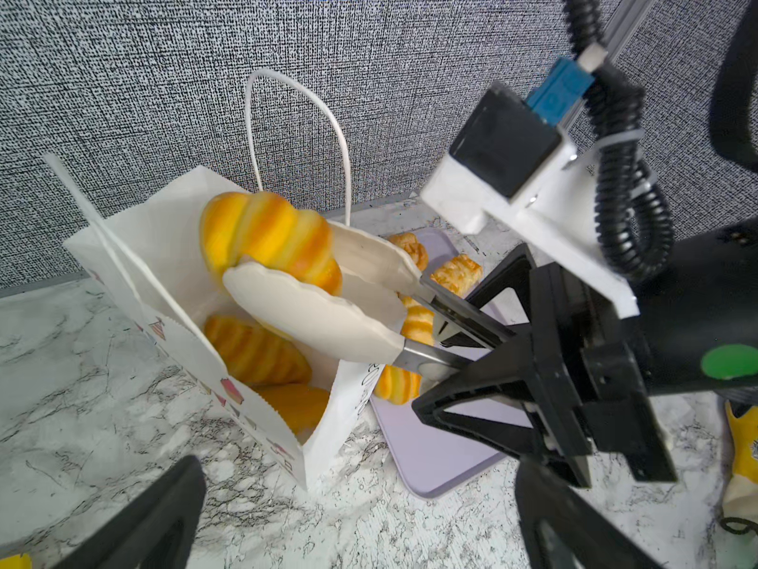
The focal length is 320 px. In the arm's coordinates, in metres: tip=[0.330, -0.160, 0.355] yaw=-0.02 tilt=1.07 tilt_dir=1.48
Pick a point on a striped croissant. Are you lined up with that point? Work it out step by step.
Striped croissant: pixel (255, 226)
Spot straight below the gripper: (317, 513)
Gap right in the picture ≈ -0.046 m
Gap up in the picture ≈ 0.101 m
Picture right, in the arm's axes = (cos(yaw), sin(yaw)) = (cos(-0.02), sin(-0.02)) = (1.000, -0.020)
Picture up, in the arm's axes = (-sin(yaw), cos(yaw)) = (0.020, 1.000)
Move = gap right · picture right + gap up · picture up = -0.046 · (1.000, -0.020) + 0.101 · (0.020, 1.000) = (-0.044, 0.102) m
Goal = tip + move = (0.330, -0.160) + (-0.044, 0.102) = (0.286, -0.058) m
Length of the move = √((-0.044)² + 0.102²) = 0.111 m
Lined up (within 0.02 m)? 0.111 ≥ 0.02, so no
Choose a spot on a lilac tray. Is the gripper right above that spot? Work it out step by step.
Lilac tray: pixel (438, 459)
Spot straight below the gripper: (317, 513)
Gap right in the picture ≈ 0.158 m
Gap up in the picture ≈ 0.055 m
Picture right, in the arm's axes = (cos(yaw), sin(yaw)) = (cos(-0.02), sin(-0.02)) = (1.000, -0.020)
Picture up, in the arm's axes = (-sin(yaw), cos(yaw)) = (0.020, 1.000)
Move = gap right · picture right + gap up · picture up = 0.158 · (1.000, -0.020) + 0.055 · (0.020, 1.000) = (0.159, 0.052) m
Goal = tip + move = (0.330, -0.160) + (0.159, 0.052) = (0.489, -0.108) m
Length of the move = √(0.159² + 0.052²) = 0.167 m
Lined up (within 0.02 m)? 0.167 ≥ 0.02, so no
